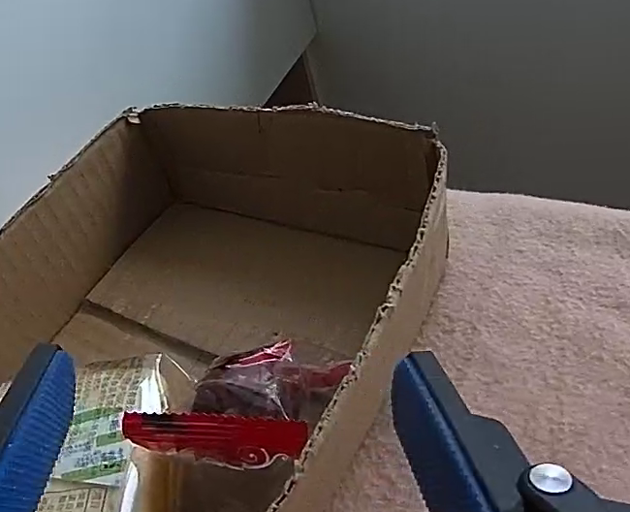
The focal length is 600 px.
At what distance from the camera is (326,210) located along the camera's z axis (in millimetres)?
268

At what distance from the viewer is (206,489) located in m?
0.20

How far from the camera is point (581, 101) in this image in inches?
25.41

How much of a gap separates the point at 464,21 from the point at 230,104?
292 millimetres

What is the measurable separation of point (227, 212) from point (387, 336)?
15.1cm

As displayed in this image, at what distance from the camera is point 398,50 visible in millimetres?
693

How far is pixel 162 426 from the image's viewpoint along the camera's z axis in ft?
0.51

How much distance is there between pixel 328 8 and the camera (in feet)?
2.24

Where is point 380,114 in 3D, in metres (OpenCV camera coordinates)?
(0.089, -0.185, 0.773)

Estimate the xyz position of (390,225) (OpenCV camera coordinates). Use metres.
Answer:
(0.032, -0.013, 0.255)

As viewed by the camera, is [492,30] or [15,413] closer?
[15,413]

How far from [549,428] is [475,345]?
1.76 inches

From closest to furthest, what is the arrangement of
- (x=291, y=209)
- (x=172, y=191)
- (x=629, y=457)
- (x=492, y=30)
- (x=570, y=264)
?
(x=629, y=457) < (x=570, y=264) < (x=291, y=209) < (x=172, y=191) < (x=492, y=30)

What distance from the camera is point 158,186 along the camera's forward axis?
11.87 inches

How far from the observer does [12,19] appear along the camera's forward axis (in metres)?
0.31

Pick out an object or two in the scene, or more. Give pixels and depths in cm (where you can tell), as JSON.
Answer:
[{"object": "box", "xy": [408, 271], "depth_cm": 17.5}, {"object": "red-edged clear snack pack", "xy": [253, 402]}]

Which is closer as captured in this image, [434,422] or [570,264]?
[434,422]

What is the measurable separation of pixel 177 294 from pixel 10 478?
7.48 inches
